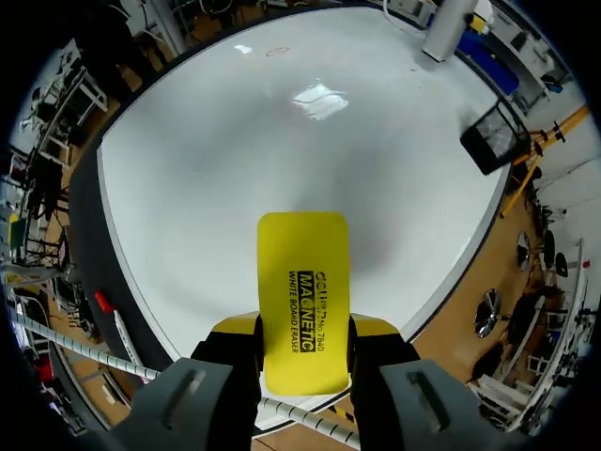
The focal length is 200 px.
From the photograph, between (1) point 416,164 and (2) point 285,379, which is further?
(1) point 416,164

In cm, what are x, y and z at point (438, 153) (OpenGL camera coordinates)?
(17.6, 10.1, -20.5)

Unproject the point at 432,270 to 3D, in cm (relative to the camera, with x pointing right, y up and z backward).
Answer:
(14.1, -4.4, -18.4)

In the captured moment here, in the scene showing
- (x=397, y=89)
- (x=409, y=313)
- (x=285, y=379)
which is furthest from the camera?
(x=397, y=89)

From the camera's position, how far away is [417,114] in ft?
0.704

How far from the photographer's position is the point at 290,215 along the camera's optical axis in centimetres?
9.9

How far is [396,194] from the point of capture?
0.641 ft

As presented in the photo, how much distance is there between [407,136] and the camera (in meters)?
0.207

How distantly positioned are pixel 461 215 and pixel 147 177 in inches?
16.29

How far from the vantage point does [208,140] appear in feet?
0.669

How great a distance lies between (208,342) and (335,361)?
0.061 meters

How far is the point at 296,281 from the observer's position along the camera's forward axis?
92 mm

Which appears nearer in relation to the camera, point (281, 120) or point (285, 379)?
point (285, 379)

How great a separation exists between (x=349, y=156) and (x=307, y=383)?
0.675 ft

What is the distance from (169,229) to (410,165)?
0.289 meters

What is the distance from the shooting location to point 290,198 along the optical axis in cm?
19.3

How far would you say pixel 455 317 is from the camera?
18.9 centimetres

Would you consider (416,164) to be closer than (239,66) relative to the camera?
Yes

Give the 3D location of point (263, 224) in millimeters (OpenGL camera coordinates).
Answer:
(-21, 3, -97)

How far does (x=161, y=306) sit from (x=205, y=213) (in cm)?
12.6

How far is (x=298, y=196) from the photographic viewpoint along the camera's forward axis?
19.3 cm

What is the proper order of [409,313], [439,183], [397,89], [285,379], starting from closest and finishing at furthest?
[285,379] < [409,313] < [439,183] < [397,89]

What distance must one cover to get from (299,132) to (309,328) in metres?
0.196
